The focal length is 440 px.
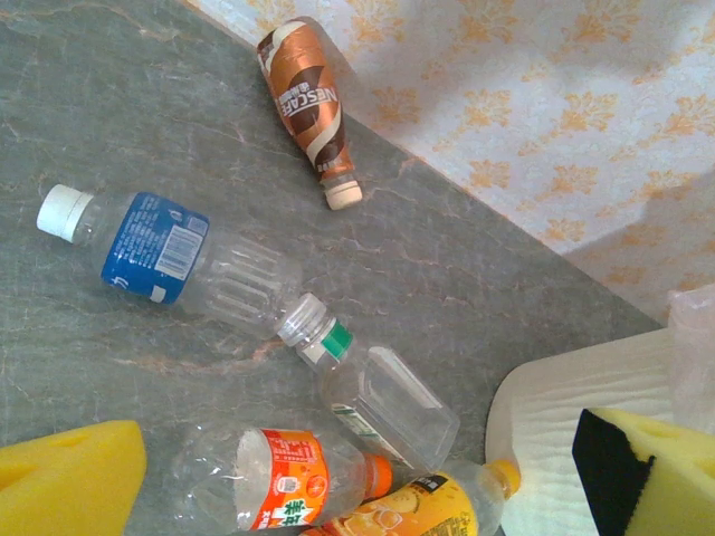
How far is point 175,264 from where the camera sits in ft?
0.87

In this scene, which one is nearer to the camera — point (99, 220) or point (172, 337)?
point (99, 220)

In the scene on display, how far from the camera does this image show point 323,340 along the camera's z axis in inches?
12.52

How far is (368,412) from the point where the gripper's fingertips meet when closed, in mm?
235

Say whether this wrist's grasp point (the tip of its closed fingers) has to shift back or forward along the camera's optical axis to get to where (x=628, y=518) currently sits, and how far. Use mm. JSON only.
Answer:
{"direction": "back", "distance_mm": 17}

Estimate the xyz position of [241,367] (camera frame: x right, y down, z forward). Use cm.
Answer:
(-8.2, 7.4, 32.7)

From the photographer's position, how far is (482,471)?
0.36 m

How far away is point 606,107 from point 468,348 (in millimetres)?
271

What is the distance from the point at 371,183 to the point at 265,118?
0.407 feet

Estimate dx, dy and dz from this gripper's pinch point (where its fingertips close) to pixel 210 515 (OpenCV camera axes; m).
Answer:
(-0.082, 0.105, 0.154)

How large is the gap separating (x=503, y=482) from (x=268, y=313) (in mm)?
253

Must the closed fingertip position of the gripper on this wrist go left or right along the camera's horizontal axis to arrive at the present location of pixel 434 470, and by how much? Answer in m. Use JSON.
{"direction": "right", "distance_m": 0.060}

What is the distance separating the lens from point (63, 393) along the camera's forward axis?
0.861ft

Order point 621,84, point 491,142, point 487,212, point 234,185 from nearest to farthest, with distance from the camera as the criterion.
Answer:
point 234,185 < point 621,84 < point 491,142 < point 487,212

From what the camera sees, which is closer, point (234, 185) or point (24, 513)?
point (24, 513)

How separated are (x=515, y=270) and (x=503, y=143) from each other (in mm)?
163

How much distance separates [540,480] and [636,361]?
127 millimetres

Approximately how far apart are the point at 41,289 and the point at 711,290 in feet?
1.51

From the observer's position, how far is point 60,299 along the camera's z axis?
27.7 cm

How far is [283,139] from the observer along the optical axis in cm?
41.5

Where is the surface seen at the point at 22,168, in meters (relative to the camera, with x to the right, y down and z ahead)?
(-0.218, -0.067, 0.289)

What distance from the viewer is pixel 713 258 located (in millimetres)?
565

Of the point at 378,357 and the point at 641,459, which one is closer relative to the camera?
the point at 641,459

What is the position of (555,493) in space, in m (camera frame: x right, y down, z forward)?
(0.167, 0.184, 0.357)

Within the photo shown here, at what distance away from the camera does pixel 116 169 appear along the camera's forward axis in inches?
12.66

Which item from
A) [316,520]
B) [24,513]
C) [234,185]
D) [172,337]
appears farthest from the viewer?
[234,185]

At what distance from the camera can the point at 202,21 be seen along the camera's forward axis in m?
0.41
